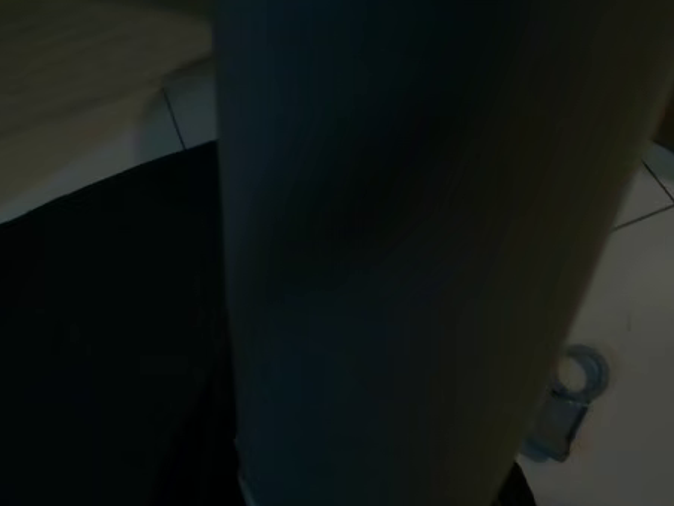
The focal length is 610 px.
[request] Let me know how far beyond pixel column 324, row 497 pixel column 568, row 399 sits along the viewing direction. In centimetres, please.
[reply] 65.9
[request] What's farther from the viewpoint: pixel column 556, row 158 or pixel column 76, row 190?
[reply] pixel column 76, row 190
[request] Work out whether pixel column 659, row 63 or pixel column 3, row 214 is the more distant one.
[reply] pixel column 3, row 214
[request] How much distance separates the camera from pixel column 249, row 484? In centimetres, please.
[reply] 6.4
